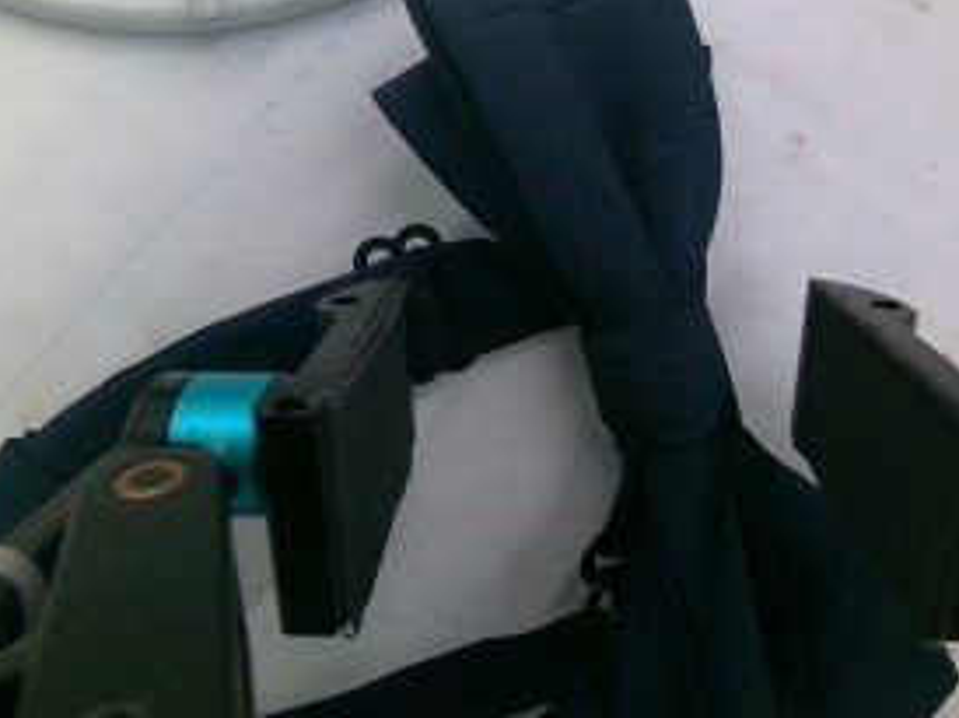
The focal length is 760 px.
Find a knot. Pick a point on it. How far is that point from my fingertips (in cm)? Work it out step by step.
Where the fingertips would meet: at (597, 347), depth ≈ 11.4 cm
Knot: at (659, 366), depth ≈ 8.8 cm
Forward = object depth - fingertip depth = 8.8 - 11.4 = -2.6 cm
Right of the fingertips ≈ 0.5 cm
Down from the fingertips ≈ 0.1 cm
Straight-line distance = √(forward² + right² + down²) = √((-2.6)² + 0.5² + 0.1²) = 2.6 cm
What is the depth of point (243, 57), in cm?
12.0
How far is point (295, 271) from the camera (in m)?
0.115
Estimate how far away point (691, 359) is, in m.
0.089
